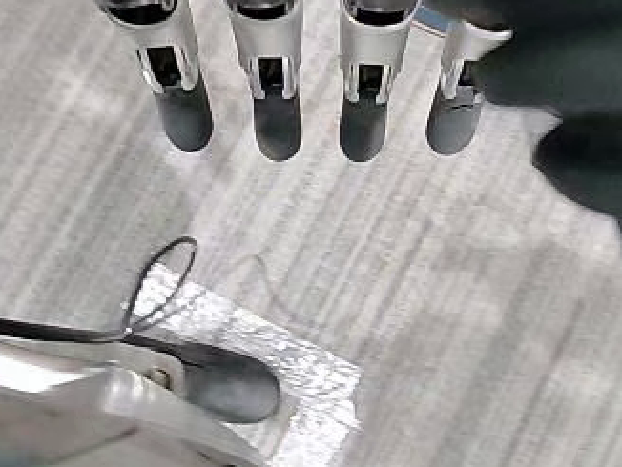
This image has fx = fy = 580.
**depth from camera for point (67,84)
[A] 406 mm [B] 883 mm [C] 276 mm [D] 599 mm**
D

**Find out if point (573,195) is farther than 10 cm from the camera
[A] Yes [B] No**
B

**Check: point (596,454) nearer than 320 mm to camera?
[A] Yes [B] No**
B

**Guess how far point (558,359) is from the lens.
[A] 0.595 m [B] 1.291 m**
A

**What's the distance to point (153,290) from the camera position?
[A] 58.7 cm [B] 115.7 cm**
A

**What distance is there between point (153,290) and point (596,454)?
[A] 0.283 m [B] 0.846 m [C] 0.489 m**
C

